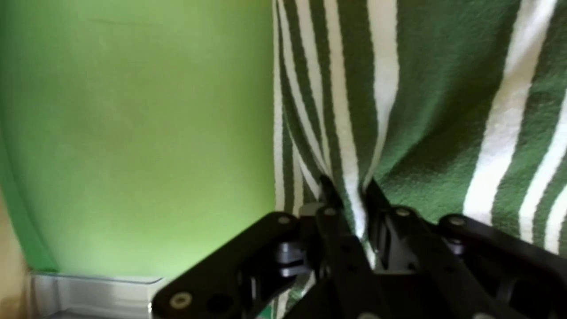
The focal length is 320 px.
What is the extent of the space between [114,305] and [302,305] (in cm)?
27.0

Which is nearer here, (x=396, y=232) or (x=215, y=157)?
(x=396, y=232)

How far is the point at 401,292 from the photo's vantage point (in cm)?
8.8

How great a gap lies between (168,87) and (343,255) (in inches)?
7.93

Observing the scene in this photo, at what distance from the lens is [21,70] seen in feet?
0.912

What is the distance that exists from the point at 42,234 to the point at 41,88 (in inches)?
5.17

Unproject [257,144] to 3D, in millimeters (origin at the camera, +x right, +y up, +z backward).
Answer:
(-20, 12, -231)

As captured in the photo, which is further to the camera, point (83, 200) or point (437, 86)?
point (83, 200)

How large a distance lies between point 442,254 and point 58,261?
33.0 cm

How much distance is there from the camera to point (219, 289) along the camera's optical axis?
3.41 inches

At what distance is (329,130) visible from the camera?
0.168 m

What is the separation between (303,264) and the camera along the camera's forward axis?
124mm

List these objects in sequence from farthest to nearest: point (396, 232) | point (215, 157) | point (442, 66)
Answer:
point (215, 157) → point (442, 66) → point (396, 232)

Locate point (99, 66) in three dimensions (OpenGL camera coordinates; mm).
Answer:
(-148, 75, -258)

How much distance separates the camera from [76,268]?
292mm

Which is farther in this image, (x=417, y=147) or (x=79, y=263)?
(x=79, y=263)

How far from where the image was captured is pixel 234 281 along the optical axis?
3.57 inches

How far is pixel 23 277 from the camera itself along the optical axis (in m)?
0.310

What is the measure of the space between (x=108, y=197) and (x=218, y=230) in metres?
0.103

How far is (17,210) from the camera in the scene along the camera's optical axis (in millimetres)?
300

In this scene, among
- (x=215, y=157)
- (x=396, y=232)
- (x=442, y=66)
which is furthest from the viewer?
(x=215, y=157)

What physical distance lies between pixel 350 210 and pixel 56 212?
0.901 feet

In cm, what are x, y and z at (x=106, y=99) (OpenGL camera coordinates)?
(-14.3, 4.9, -26.0)
